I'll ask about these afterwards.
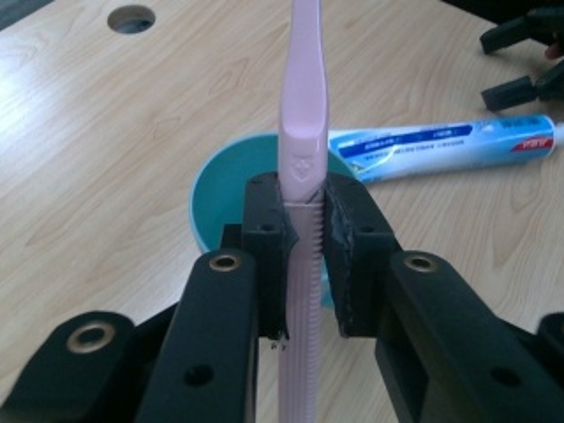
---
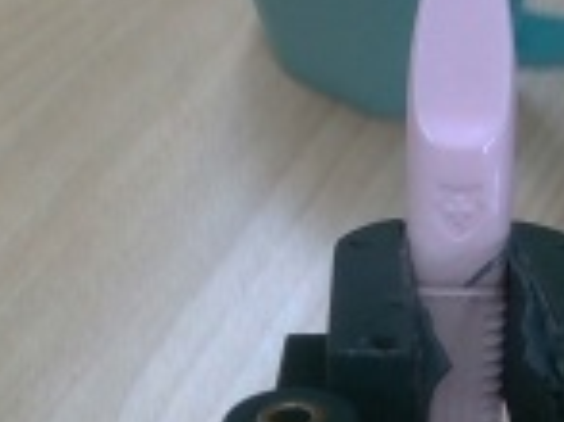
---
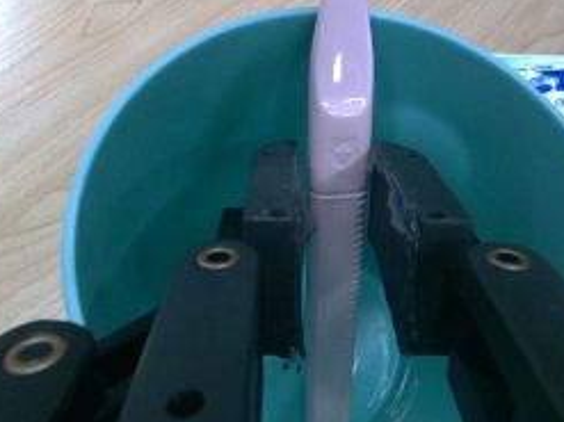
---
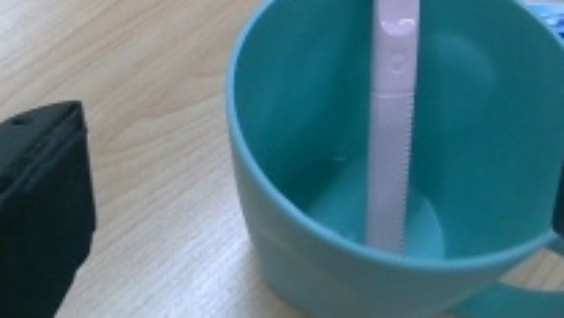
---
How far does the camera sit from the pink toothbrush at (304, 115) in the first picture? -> 0.089 metres
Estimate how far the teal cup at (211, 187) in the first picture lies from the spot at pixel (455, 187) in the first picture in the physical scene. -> 0.216 metres
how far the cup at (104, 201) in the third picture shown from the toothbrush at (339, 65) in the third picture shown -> 0.045 metres
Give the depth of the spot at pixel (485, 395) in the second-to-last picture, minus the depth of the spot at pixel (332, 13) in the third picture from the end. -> -0.132 metres
